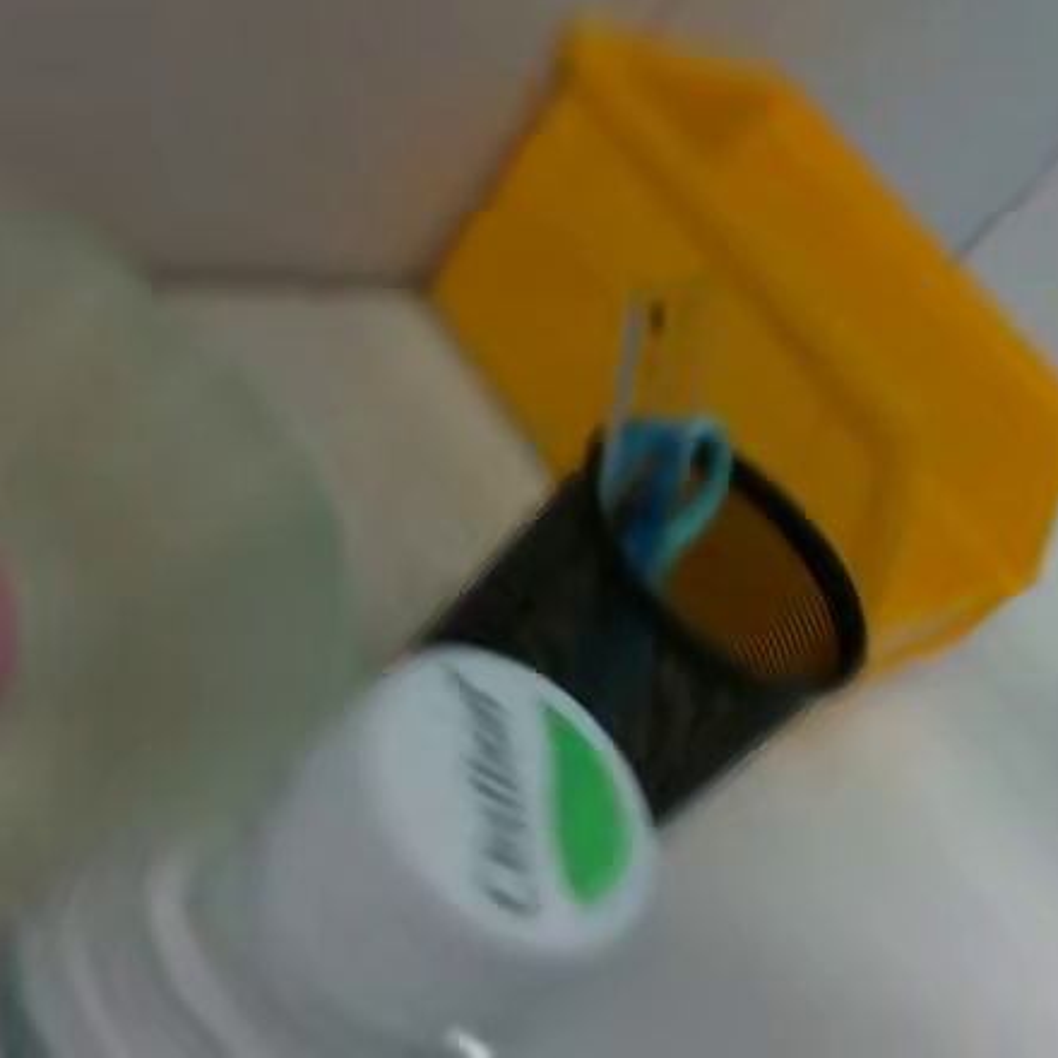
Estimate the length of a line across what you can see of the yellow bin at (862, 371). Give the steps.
Physical span ≈ 22.9 cm
Opposite edges: (505, 174), (1057, 512)
Span in the image = √((1057 − 505)² + (512 − 174)²) = 647 px
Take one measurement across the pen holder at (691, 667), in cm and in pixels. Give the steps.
Physical span ≈ 7.2 cm
Opposite edges: (541, 508), (780, 724)
Span in the image = √((780 − 541)² + (724 − 508)²) = 322 px
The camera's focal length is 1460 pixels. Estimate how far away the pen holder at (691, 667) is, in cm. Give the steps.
Distance = focal length × physical span / span in the image = 1460 × 7.2 / 322 = 32.6 cm
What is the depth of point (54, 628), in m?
0.328
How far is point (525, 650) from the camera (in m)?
0.326
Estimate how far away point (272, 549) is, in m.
0.329
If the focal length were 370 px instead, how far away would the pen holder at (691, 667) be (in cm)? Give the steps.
Distance = focal length × physical span / span in the image = 370 × 7.2 / 322 = 8.3 cm
